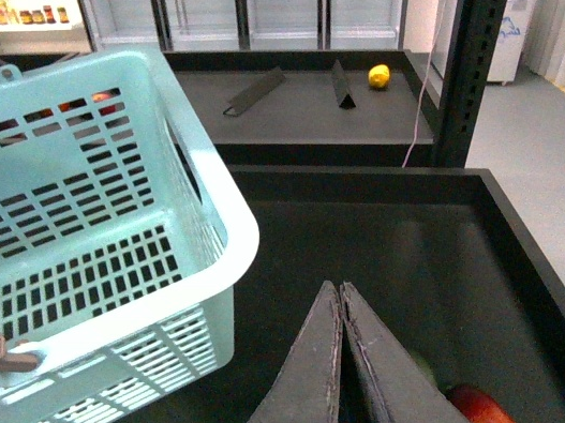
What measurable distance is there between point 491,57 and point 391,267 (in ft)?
1.273

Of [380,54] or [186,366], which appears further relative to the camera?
[380,54]

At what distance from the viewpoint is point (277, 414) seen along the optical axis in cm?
6.2

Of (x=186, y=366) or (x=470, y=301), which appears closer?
(x=186, y=366)

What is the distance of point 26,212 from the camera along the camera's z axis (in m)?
0.444

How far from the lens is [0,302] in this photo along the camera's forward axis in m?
0.443

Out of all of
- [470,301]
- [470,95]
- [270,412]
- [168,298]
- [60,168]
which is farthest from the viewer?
[470,95]

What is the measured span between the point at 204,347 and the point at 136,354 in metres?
0.054

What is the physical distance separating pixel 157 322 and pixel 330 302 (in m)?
0.156

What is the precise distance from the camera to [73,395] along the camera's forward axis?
0.866 feet

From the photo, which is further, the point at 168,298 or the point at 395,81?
the point at 395,81

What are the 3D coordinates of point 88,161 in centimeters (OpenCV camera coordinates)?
(-19.6, -5.1, 43.8)

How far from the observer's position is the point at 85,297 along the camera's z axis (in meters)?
0.439

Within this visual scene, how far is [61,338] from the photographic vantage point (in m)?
0.206

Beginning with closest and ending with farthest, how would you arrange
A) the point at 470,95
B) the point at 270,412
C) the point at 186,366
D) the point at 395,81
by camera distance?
the point at 270,412, the point at 186,366, the point at 470,95, the point at 395,81

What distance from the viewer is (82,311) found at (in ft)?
1.406

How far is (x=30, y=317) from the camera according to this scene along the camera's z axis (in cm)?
42.6

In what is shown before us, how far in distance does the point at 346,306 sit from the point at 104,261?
0.435 m

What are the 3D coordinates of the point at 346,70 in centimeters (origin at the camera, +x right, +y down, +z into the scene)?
(22.6, -49.6, 147.4)

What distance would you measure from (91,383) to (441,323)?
1.545ft

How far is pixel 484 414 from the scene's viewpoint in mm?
429

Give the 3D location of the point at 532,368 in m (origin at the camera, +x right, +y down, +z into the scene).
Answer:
(0.313, 0.198, 0.520)

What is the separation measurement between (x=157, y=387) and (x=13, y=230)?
0.803ft
